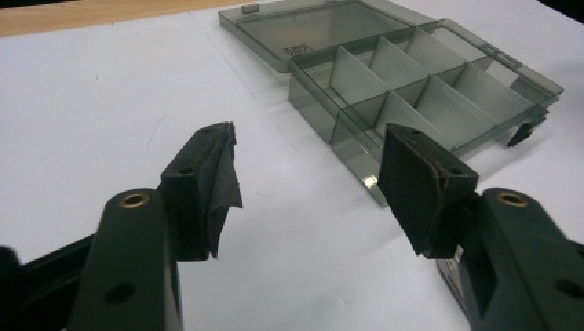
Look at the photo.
Quick one: depth of the spot at [108, 226]? Use a full sentence. Relative to the camera, the spot at [108, 226] sits at a depth of 2.6in.
I need to know which is nearer the camera, the spot at [126, 213] or the spot at [156, 173]. Use a full sentence. The spot at [126, 213] and the spot at [156, 173] differ in depth, and the closer of them is the spot at [126, 213].
Where along the depth axis is the spot at [278, 99], counting from the camera? Use a full sentence. Relative to the camera, the spot at [278, 99] sits at a depth of 10.3in.
